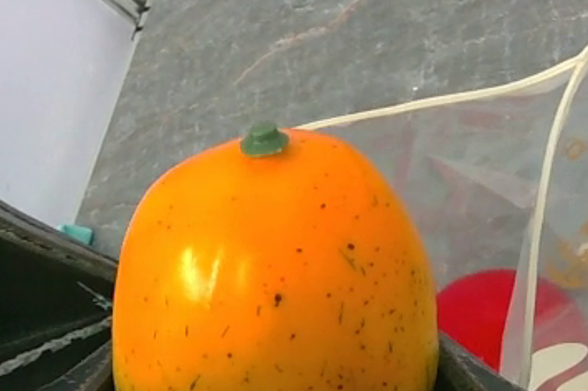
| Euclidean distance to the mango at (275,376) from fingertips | 0.06 m |
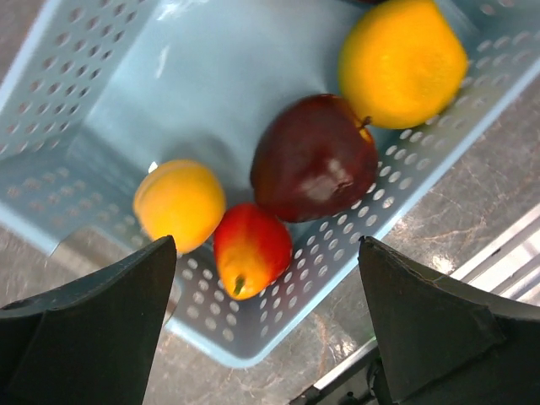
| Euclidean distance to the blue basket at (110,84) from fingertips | 0.18 m |
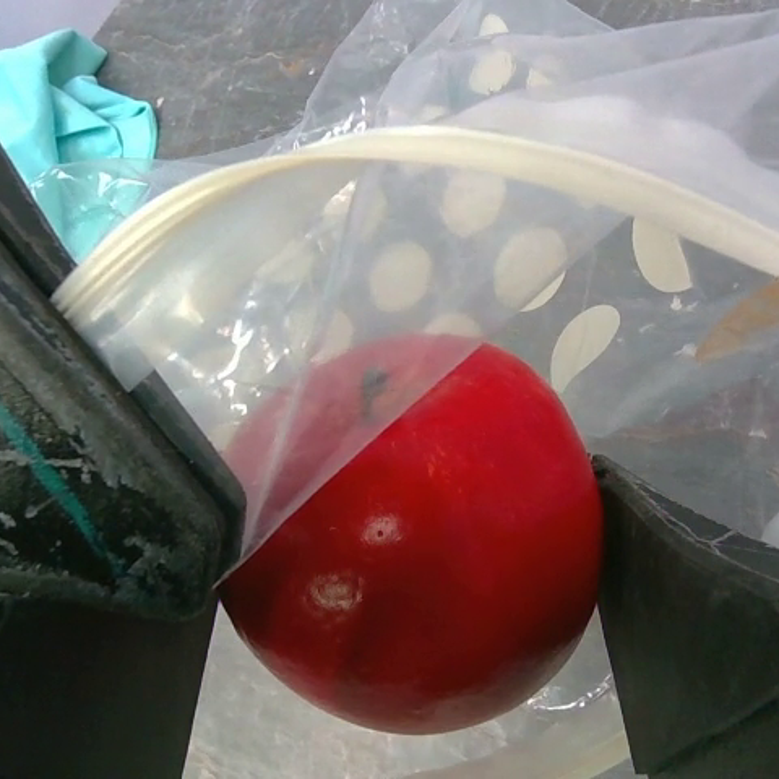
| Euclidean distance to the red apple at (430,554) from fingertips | 0.05 m |
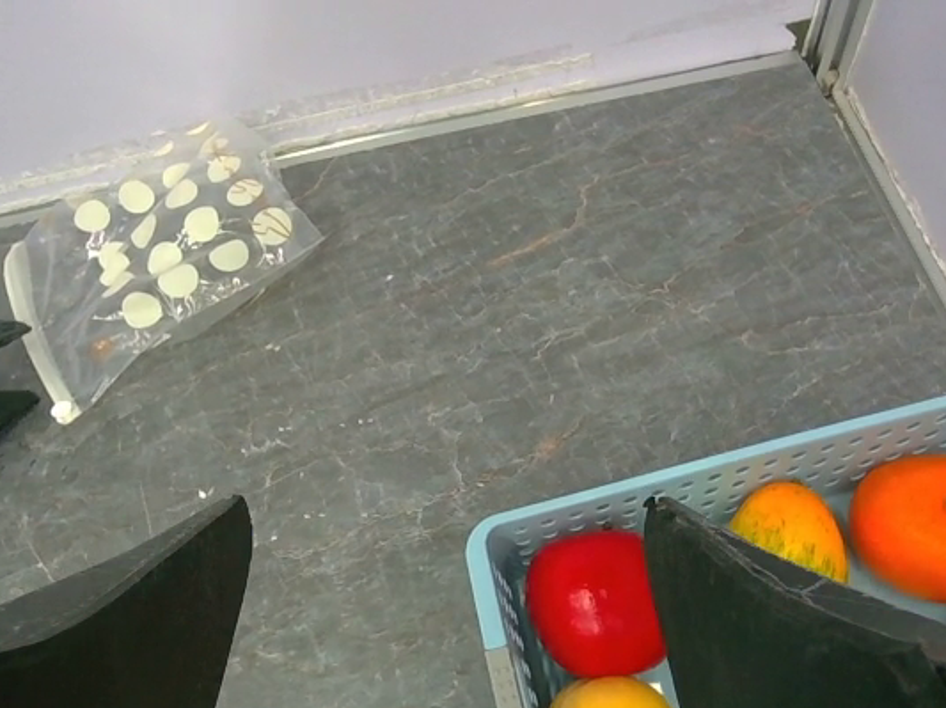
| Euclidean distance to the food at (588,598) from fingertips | 0.21 m |
